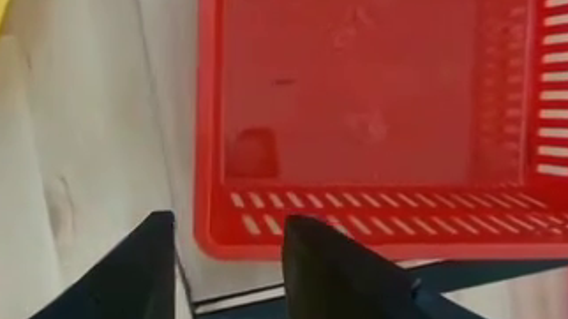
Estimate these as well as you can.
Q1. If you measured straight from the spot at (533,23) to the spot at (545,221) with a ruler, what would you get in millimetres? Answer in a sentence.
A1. They're about 79 mm apart.

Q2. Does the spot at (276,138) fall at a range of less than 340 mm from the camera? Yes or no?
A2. yes

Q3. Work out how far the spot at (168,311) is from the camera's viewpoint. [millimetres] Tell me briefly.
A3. Looks like 88 mm.

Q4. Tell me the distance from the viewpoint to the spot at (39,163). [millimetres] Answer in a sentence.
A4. That's 336 mm.

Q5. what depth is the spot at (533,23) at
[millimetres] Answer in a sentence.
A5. It's roughly 240 mm from the lens.

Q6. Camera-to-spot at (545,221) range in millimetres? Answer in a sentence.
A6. I'd say 213 mm.

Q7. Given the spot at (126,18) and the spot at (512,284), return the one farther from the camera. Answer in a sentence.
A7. The spot at (512,284) is deeper.

